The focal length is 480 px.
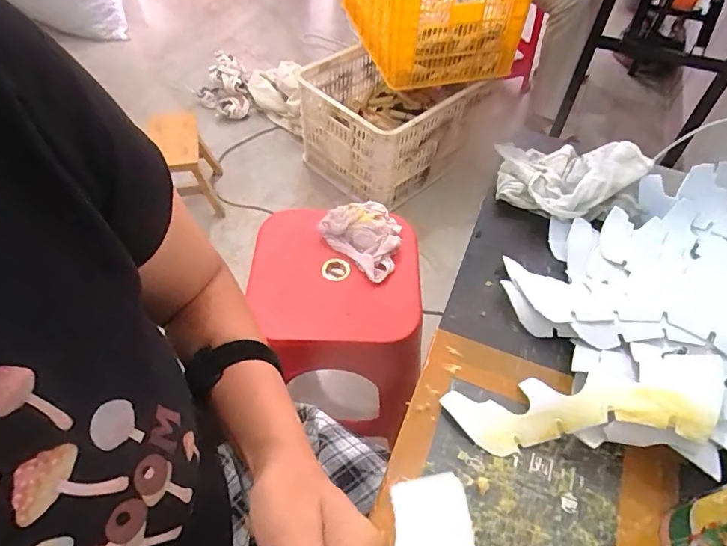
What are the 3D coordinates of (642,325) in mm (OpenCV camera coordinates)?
(240, 45, 409)

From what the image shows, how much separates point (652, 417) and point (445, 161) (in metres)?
1.301

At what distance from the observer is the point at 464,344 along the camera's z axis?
0.435 m

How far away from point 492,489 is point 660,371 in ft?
0.567

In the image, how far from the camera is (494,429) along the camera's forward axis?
14.94 inches

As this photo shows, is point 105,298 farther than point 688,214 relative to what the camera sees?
No

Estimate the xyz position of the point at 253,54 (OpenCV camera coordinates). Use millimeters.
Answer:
(-494, -985, 2186)

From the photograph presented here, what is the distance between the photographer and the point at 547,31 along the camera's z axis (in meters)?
1.727

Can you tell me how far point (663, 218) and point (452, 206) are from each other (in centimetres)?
108.4

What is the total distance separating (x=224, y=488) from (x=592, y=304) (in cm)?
37.7

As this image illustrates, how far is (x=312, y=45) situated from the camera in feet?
7.280

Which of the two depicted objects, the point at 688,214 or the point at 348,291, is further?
the point at 348,291

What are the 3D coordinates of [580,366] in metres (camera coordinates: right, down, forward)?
(0.184, 0.079, 0.402)

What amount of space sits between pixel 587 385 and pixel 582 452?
0.172 ft

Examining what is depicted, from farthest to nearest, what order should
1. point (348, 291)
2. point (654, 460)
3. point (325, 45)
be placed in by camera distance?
point (325, 45)
point (348, 291)
point (654, 460)

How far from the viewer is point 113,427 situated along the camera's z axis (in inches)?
8.86

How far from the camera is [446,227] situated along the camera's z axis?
61.74 inches

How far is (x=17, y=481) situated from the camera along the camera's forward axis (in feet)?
0.638

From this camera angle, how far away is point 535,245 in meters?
0.521

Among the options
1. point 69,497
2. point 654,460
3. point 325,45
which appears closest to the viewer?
point 69,497

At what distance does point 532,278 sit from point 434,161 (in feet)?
3.687

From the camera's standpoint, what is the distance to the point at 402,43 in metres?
1.375
